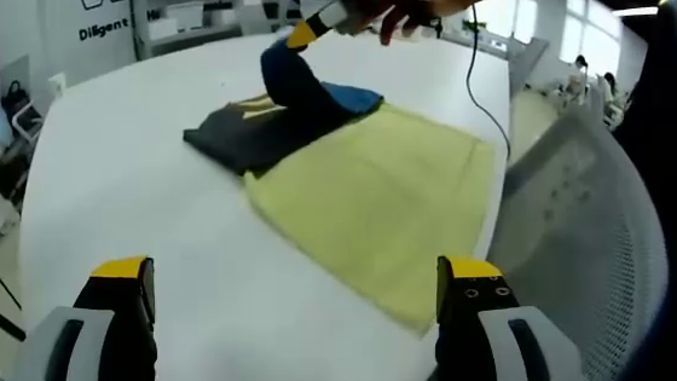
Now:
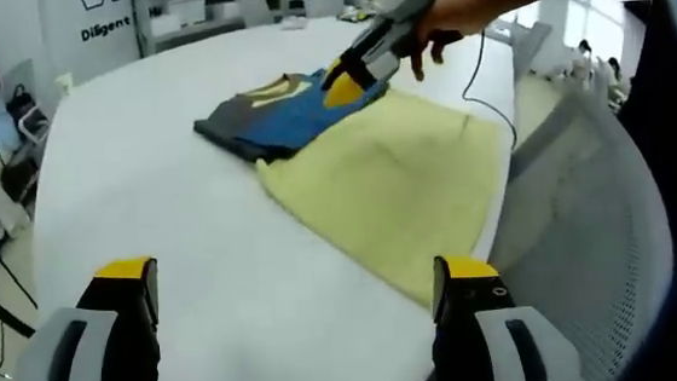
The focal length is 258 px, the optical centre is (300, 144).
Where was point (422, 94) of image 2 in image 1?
[414, 109]
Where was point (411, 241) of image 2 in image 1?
[398, 259]
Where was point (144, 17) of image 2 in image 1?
[142, 20]
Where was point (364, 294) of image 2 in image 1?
[348, 312]
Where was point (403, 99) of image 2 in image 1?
[395, 114]
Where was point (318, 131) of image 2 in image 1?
[307, 144]
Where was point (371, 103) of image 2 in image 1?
[362, 118]
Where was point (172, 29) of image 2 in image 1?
[169, 34]
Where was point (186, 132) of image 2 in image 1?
[176, 141]
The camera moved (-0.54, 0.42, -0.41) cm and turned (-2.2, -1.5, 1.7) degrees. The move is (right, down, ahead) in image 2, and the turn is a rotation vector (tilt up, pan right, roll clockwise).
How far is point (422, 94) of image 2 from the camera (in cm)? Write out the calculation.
Match in image 1: (414, 109)
Lens distortion: too large to triangulate
Depth ≈ 47.6 cm
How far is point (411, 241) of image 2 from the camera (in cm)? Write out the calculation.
Match in image 1: (398, 259)
Lens distortion: too large to triangulate
Depth ≈ 20.8 cm
